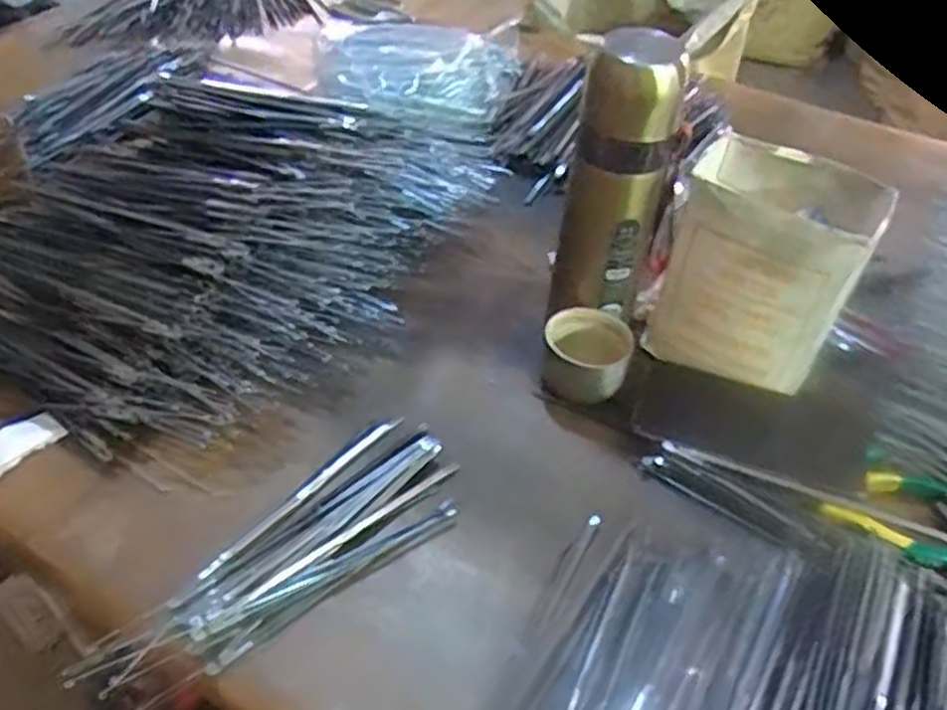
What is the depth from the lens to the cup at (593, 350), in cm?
58.4
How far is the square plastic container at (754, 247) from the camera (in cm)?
55.7
